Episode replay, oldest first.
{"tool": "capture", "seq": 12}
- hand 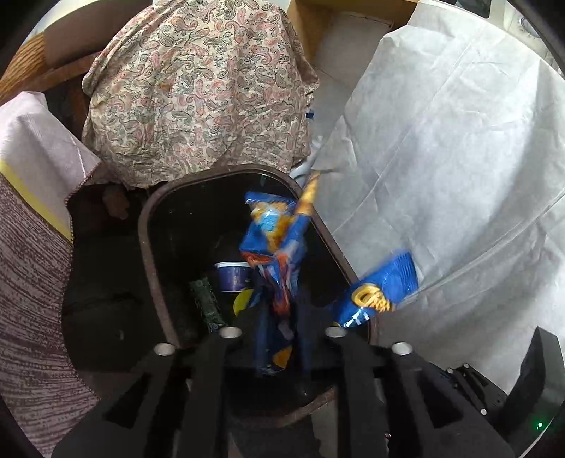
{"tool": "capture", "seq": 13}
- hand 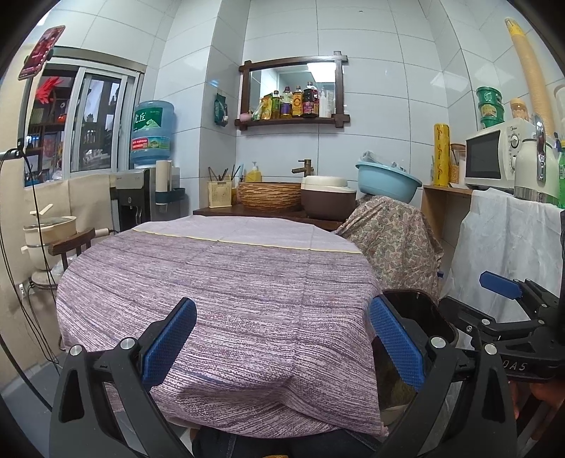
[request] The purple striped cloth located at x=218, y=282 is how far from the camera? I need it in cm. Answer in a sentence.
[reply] The z-distance from the camera to the purple striped cloth located at x=218, y=282 is 36.1 cm.
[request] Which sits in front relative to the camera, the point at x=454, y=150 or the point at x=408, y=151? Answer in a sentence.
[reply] Of the point at x=454, y=150 and the point at x=408, y=151, the camera is closer to the point at x=454, y=150.
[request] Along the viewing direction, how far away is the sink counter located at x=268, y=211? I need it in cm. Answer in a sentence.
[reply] The sink counter located at x=268, y=211 is at a depth of 104.7 cm.
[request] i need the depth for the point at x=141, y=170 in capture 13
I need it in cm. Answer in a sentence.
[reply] The point at x=141, y=170 in capture 13 has a depth from the camera of 91.0 cm.
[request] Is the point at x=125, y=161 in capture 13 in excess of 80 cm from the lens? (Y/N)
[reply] Y
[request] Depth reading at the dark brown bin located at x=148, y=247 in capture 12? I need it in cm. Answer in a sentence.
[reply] From the lens, the dark brown bin located at x=148, y=247 in capture 12 is about 19.5 cm away.
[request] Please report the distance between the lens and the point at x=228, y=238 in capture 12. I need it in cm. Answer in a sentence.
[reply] The point at x=228, y=238 in capture 12 has a depth from the camera of 39.1 cm.
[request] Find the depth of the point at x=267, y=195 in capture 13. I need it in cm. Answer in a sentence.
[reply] From the lens, the point at x=267, y=195 in capture 13 is about 100.8 cm away.
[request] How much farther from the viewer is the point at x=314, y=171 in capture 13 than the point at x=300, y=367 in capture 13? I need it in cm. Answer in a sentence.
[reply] From the camera, the point at x=314, y=171 in capture 13 is more distant than the point at x=300, y=367 in capture 13 by 112.7 cm.
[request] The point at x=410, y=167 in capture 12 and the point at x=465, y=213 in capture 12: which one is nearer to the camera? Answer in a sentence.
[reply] Of the point at x=410, y=167 in capture 12 and the point at x=465, y=213 in capture 12, the camera is closer to the point at x=465, y=213 in capture 12.
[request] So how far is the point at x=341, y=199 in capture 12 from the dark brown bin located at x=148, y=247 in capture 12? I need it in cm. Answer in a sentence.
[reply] The 3D distance between the point at x=341, y=199 in capture 12 and the dark brown bin located at x=148, y=247 in capture 12 comes to 28.9 cm.
